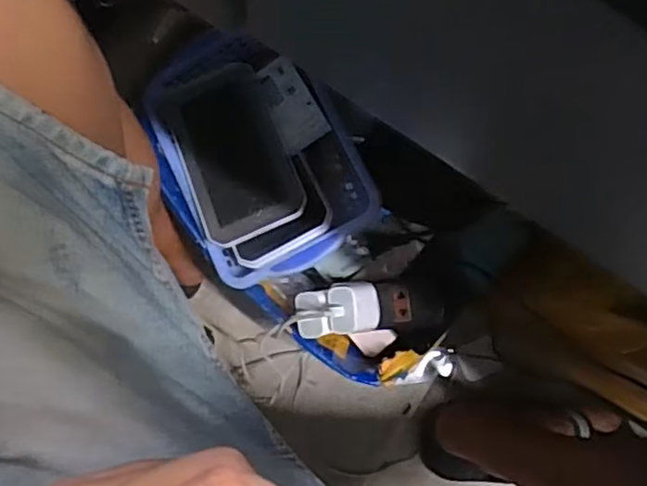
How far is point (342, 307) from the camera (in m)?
0.571
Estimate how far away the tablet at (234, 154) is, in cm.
59.8
